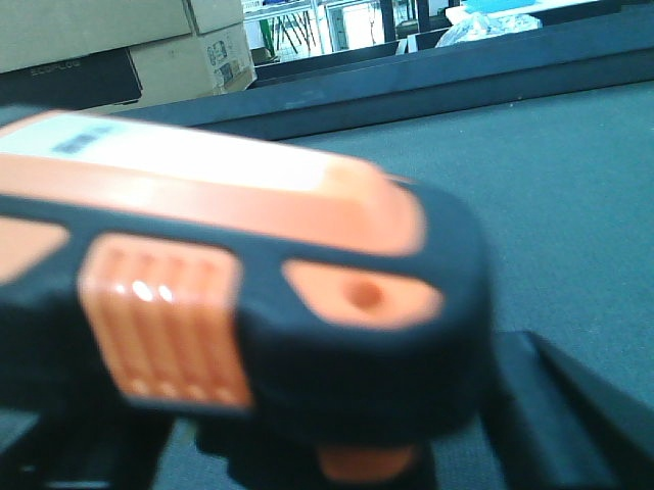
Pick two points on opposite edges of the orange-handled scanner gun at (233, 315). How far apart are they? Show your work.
Physical span ≈ 5.1 cm
Edge pixels: (215, 427), (263, 143)
Apparent span = sqrt((263 - 215)^2 + (427 - 143)^2) = 288 px
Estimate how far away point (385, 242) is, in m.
0.075
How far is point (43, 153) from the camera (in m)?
0.088
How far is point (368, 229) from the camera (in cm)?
7.5
